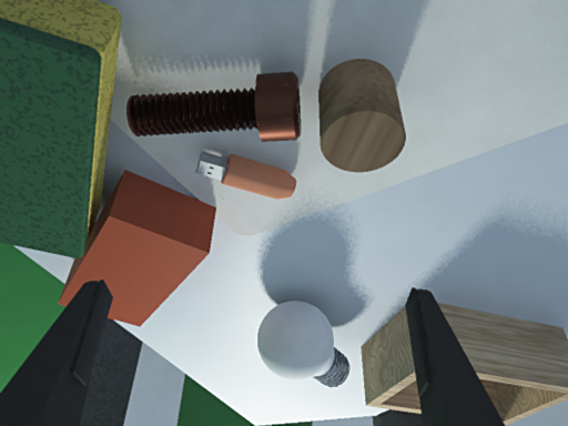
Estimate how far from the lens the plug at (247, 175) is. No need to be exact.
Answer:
21 cm.
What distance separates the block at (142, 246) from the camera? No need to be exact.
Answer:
22 cm.
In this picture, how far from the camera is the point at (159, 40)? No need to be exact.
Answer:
17 cm.
